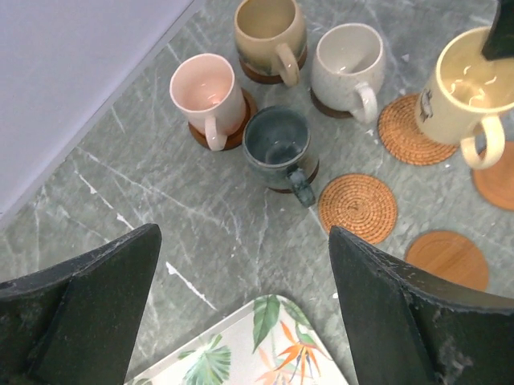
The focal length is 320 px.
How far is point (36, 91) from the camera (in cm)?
47.5
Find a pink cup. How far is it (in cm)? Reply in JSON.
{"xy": [206, 91], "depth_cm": 46.5}
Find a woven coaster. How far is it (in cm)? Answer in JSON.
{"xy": [357, 204], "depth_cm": 41.3}
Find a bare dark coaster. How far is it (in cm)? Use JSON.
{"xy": [234, 140], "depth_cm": 46.8}
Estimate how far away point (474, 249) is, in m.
0.371
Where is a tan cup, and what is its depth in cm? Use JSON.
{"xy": [270, 26], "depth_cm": 46.8}
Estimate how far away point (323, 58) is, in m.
0.405
